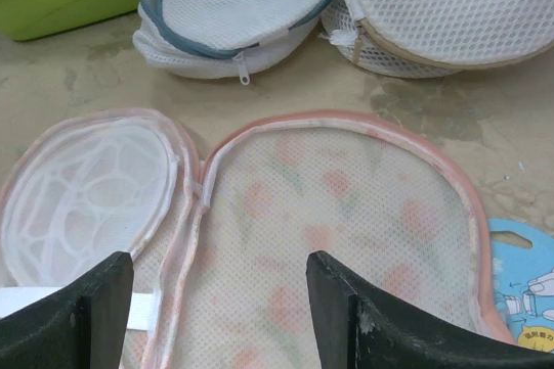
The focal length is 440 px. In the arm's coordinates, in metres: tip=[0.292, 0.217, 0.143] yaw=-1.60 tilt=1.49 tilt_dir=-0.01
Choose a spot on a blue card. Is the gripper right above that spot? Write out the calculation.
Blue card: at (543, 288)
Where the gripper would land: (284, 361)
Gap right in the picture ≈ 0.143 m
Gap up in the picture ≈ 0.026 m
Picture right, in the arm's axes = (cos(yaw), sin(yaw)) = (cos(-1.60), sin(-1.60)) = (-0.029, -1.000)
Picture up, in the arm's axes = (-sin(yaw), cos(yaw)) = (1.000, -0.029)
Move = gap right × picture right + gap up × picture up = 0.143 × (-0.029, -1.000) + 0.026 × (1.000, -0.029) = (0.022, -0.144) m
New position = tip + move = (0.292, 0.217) + (0.022, -0.144) = (0.314, 0.073) m
Distance to move = √(0.022² + (-0.144)²) = 0.146 m
Lined up (within 0.02 m)? 0.146 ≥ 0.02, so no
